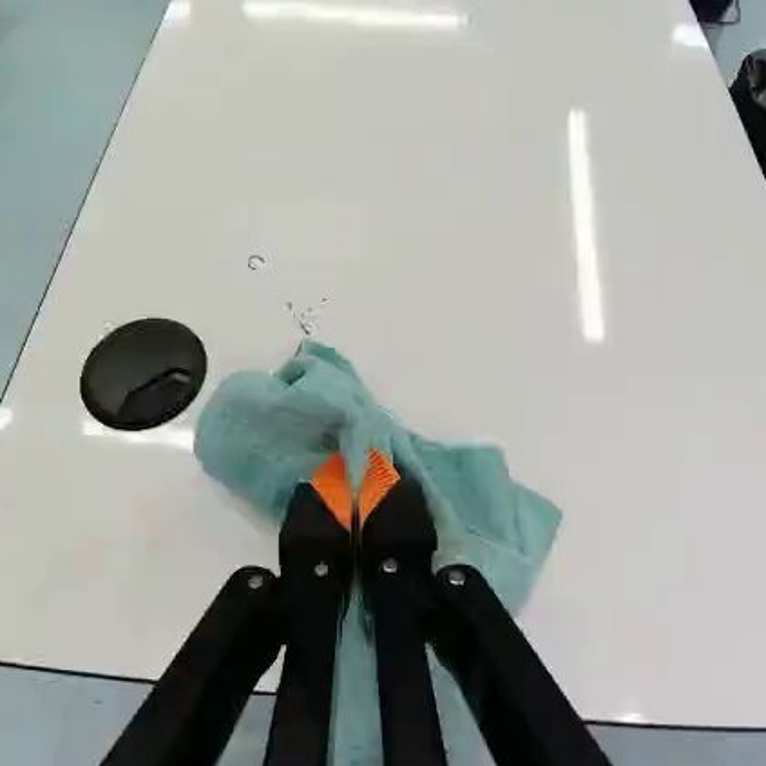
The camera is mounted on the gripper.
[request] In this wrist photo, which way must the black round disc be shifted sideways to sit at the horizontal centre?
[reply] right
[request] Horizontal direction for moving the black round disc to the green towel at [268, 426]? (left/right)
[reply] right
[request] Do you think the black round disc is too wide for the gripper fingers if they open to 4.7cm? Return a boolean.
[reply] True
